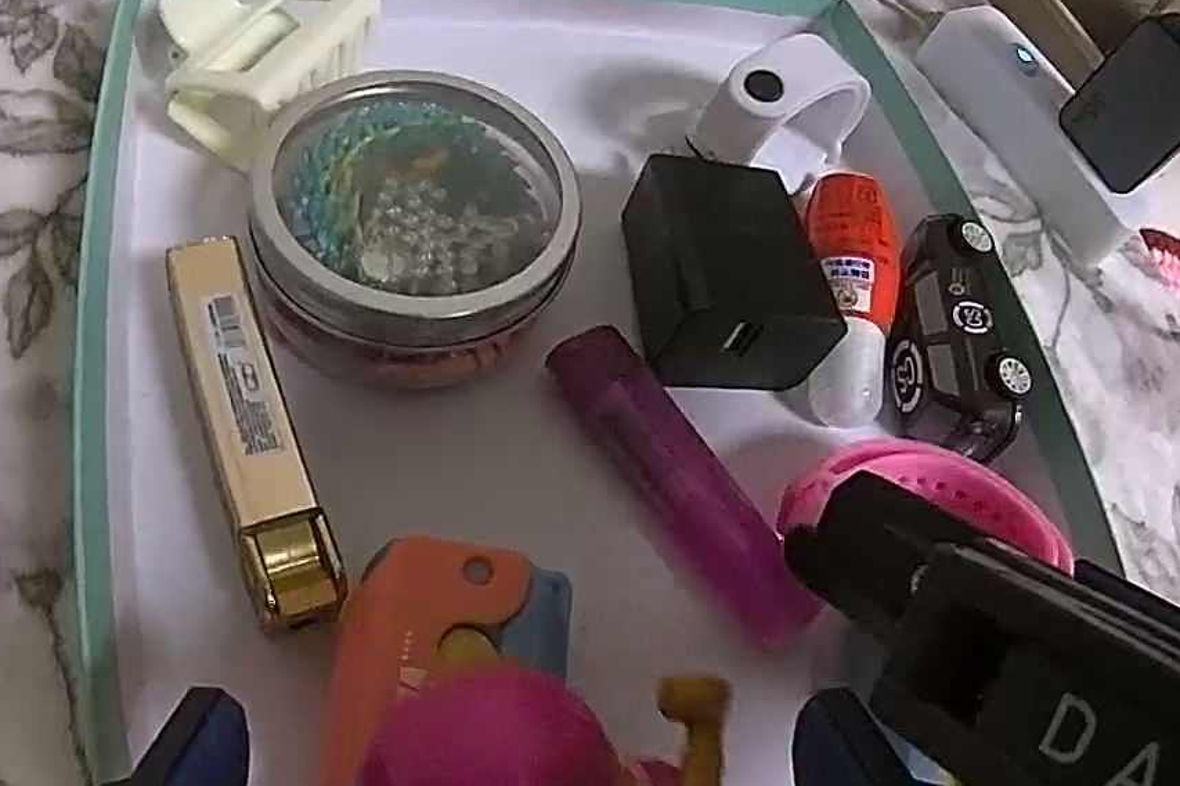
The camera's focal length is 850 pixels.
1. Suppose the planner mirrors the frame horizontally. Which side, right or left, holds the gold bar?
1: left
2: right
2
2. If this photo were flipped horizontally, which side would the gold bar be on, left or right?
1: right
2: left
1
